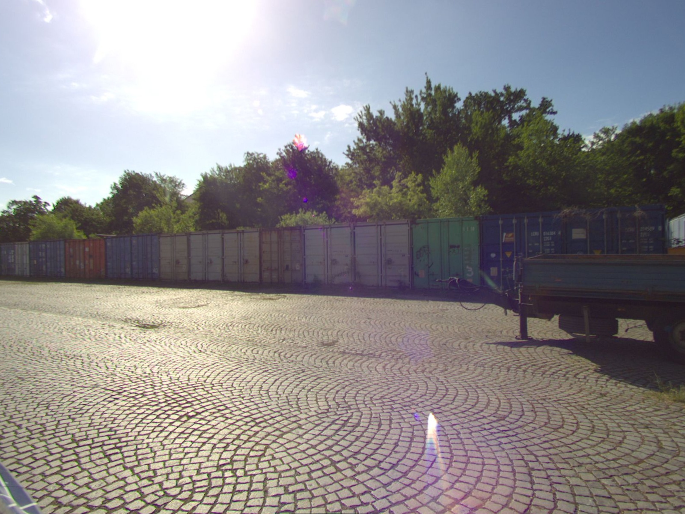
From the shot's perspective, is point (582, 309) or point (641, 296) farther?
point (582, 309)

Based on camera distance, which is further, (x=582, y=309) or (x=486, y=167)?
(x=486, y=167)

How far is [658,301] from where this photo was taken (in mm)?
6535

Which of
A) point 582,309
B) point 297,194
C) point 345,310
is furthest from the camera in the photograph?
point 297,194

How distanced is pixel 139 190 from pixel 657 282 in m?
60.5

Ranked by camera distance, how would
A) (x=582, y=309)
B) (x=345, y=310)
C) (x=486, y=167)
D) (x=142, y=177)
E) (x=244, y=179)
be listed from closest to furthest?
(x=582, y=309) < (x=345, y=310) < (x=486, y=167) < (x=244, y=179) < (x=142, y=177)

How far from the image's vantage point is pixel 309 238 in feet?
58.8

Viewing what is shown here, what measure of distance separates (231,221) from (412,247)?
38436 mm

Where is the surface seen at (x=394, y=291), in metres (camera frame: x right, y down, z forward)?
(1.84, 1.19, 15.10)

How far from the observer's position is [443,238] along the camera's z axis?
1493cm

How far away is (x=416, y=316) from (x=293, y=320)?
9.32 ft

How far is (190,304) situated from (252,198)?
119 feet

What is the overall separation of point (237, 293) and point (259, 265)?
9.80 feet

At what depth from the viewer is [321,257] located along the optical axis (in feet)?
58.0

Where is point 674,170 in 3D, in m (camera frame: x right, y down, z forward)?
(36.36, -9.24, 47.62)

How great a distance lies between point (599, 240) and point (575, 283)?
774cm

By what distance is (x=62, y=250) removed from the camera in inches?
1116

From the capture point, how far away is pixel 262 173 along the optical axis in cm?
4851

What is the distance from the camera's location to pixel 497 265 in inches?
553

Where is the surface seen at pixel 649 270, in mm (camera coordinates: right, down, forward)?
(4040, 179, 5730)

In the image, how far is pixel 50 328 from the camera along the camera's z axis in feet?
30.1

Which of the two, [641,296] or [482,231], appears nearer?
[641,296]

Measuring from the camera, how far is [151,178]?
60.8 m
